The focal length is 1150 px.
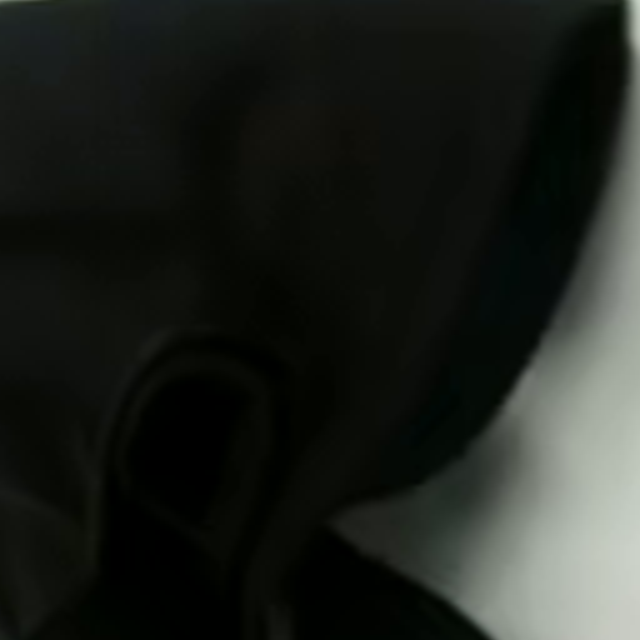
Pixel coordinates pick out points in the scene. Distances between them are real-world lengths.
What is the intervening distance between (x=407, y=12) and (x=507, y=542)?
0.090 m

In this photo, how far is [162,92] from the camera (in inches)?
8.07

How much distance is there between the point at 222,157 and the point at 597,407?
0.252 ft

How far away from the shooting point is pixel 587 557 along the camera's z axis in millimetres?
189

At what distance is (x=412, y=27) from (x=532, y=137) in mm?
26

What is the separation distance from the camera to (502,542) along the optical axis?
0.201 m

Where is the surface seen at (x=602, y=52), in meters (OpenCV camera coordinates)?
(0.037, -0.035, 0.155)

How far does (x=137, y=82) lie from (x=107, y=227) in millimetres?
30

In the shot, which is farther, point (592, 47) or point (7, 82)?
point (7, 82)

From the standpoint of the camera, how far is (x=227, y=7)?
0.194 meters

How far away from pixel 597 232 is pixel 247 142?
0.063 metres

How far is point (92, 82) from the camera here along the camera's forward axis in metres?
0.215

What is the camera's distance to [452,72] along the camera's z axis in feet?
0.572

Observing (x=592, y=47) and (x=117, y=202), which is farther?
(x=117, y=202)

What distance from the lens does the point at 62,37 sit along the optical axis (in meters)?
0.218

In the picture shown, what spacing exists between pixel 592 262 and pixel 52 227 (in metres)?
0.111

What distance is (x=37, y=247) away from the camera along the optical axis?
235 mm

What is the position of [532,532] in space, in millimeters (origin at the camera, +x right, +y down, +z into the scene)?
(35, 36, 196)

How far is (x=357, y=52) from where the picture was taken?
0.183 meters

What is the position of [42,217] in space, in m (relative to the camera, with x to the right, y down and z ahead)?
(-0.057, -0.021, 0.231)
